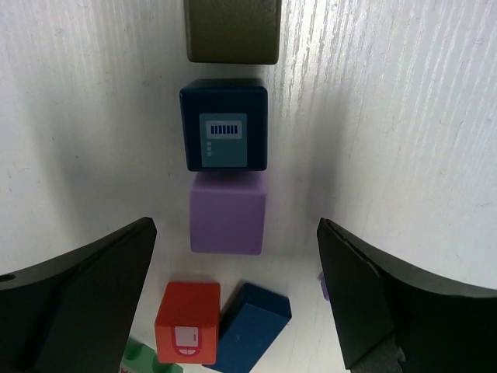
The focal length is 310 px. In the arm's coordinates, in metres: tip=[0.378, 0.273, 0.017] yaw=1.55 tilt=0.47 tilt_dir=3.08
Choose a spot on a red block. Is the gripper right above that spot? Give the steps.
Red block: pixel (187, 322)
Going straight down, the gripper lands at: (235, 224)
Offset right in the image ~ -0.024 m
Offset up in the image ~ -0.043 m
Image right, in the arm's axes = (cos(yaw), sin(yaw)) = (cos(1.55), sin(1.55)) = (0.021, 1.000)
Image up, in the arm's axes = (-sin(yaw), cos(yaw)) = (-1.000, 0.021)
Move = offset right * image right + offset up * image up = -0.024 * (0.021, 1.000) + (-0.043) * (-1.000, 0.021) = (0.042, -0.025) m
New position = tip + move = (0.378, 0.273) + (0.042, -0.025) = (0.420, 0.248) m
Distance to move = sqrt(0.042**2 + (-0.025)**2) = 0.049 m
Lined up (within 0.02 m)? 0.049 >= 0.02, so no
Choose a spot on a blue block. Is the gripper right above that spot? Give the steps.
Blue block: pixel (259, 312)
Going straight down, the gripper lands at: (235, 224)
Offset right in the image ~ 0.012 m
Offset up in the image ~ -0.050 m
Image right, in the arm's axes = (cos(yaw), sin(yaw)) = (cos(1.55), sin(1.55)) = (0.021, 1.000)
Image up, in the arm's axes = (-sin(yaw), cos(yaw)) = (-1.000, 0.021)
Move = offset right * image right + offset up * image up = 0.012 * (0.021, 1.000) + (-0.050) * (-1.000, 0.021) = (0.050, 0.011) m
New position = tip + move = (0.378, 0.273) + (0.050, 0.011) = (0.428, 0.284) m
Distance to move = sqrt(0.050**2 + 0.011**2) = 0.051 m
Lined up (within 0.02 m)? 0.051 >= 0.02, so no
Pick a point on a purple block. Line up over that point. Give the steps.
Purple block: pixel (227, 201)
Going straight down, the gripper lands at: (235, 224)
Offset right in the image ~ -0.003 m
Offset up in the image ~ 0.026 m
Image right, in the arm's axes = (cos(yaw), sin(yaw)) = (cos(1.55), sin(1.55)) = (0.021, 1.000)
Image up, in the arm's axes = (-sin(yaw), cos(yaw)) = (-1.000, 0.021)
Move = offset right * image right + offset up * image up = -0.003 * (0.021, 1.000) + 0.026 * (-1.000, 0.021) = (-0.026, -0.002) m
New position = tip + move = (0.378, 0.273) + (-0.026, -0.002) = (0.352, 0.271) m
Distance to move = sqrt((-0.026)**2 + (-0.002)**2) = 0.026 m
Already lined up (within 0.02 m)? 0.026 >= 0.02, so no
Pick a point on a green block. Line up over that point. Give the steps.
Green block: pixel (140, 357)
Going straight down, the gripper lands at: (235, 224)
Offset right in the image ~ -0.060 m
Offset up in the image ~ -0.094 m
Image right, in the arm's axes = (cos(yaw), sin(yaw)) = (cos(1.55), sin(1.55)) = (0.021, 1.000)
Image up, in the arm's axes = (-sin(yaw), cos(yaw)) = (-1.000, 0.021)
Move = offset right * image right + offset up * image up = -0.060 * (0.021, 1.000) + (-0.094) * (-1.000, 0.021) = (0.093, -0.062) m
New position = tip + move = (0.378, 0.273) + (0.093, -0.062) = (0.471, 0.211) m
Distance to move = sqrt(0.093**2 + (-0.062)**2) = 0.112 m
Already lined up (within 0.02 m)? 0.112 >= 0.02, so no
